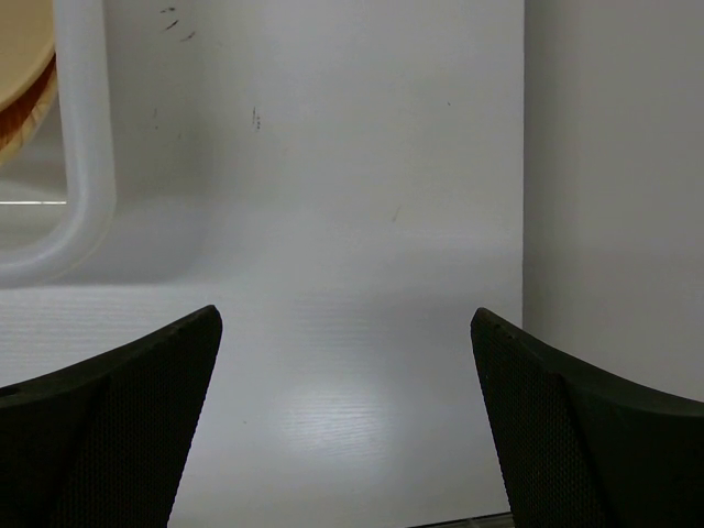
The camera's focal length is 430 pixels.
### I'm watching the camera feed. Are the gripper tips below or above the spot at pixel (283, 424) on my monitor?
above

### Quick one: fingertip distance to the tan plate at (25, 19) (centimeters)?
roughly 26.5 cm

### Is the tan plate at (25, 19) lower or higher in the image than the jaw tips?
higher

